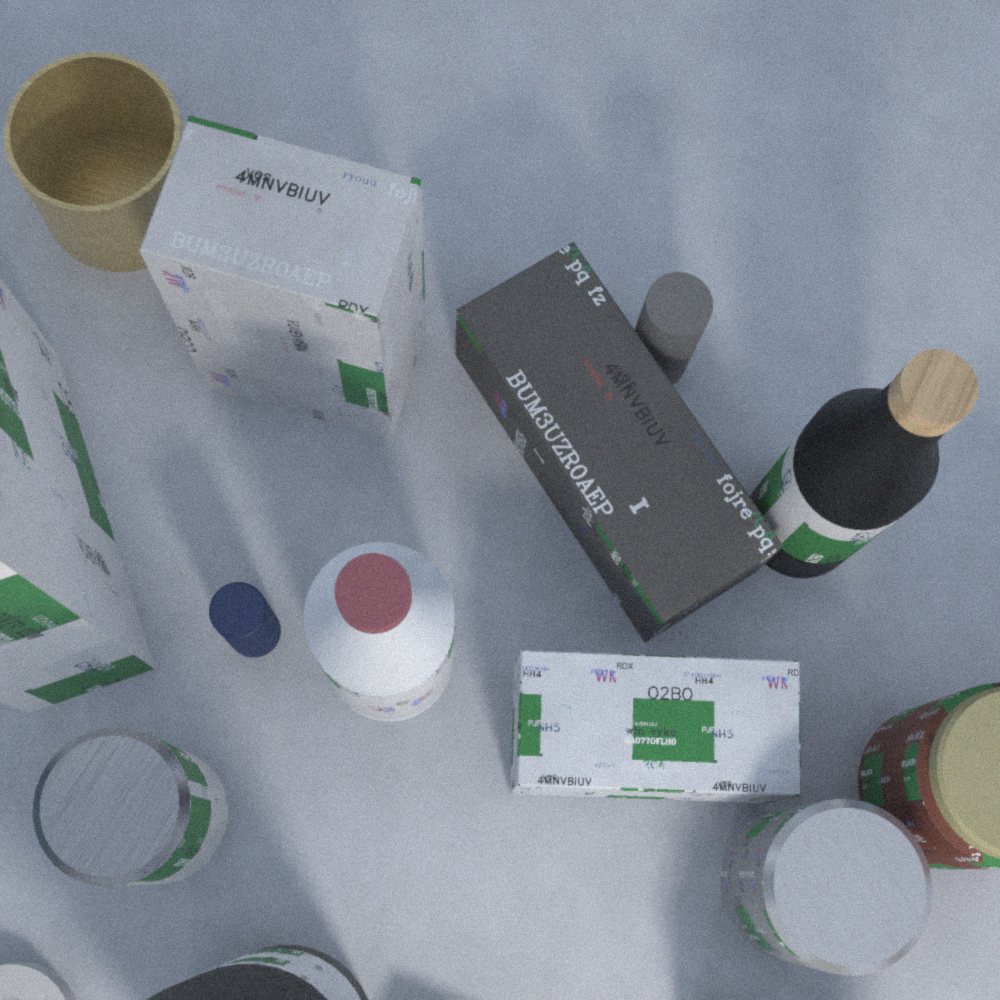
Say the depth of the can at 828,886.
a. 123.4 centimeters b. 455.5 centimeters c. 237.1 centimeters d. 64.3 centimeters
Answer:
d
Give me the range from the camera to the box at 656,727.
a. 32.1 centimeters b. 21.9 centimeters c. 47.0 centimeters d. 68.8 centimeters
Answer:
d
How far away does the spot at pixel 943,384 sit from the point where this was shot?
a. 33.4 centimeters b. 57.1 centimeters
Answer:
b
Between the spot at pixel 314,135 and the can at 828,886, what's the distance?
a. 48.5 centimeters b. 95.1 centimeters c. 186.5 centimeters d. 365.8 centimeters
Answer:
a
Measured from the camera, is the spot at pixel 544,170 farther than the spot at pixel 278,287?
a. Yes b. No
Answer:
a
If I'm looking through this camera, how far away is the spot at pixel 314,135?
a. 43.3 centimeters b. 83.9 centimeters
Answer:
b
Measure the straight-line distance from the spot at pixel 278,287 to the box at 656,727.
a. 45.5 centimeters b. 26.2 centimeters
Answer:
b
Distance of the spot at pixel 729,828 from the lens?
a. 75.5 centimeters b. 44.4 centimeters
Answer:
a
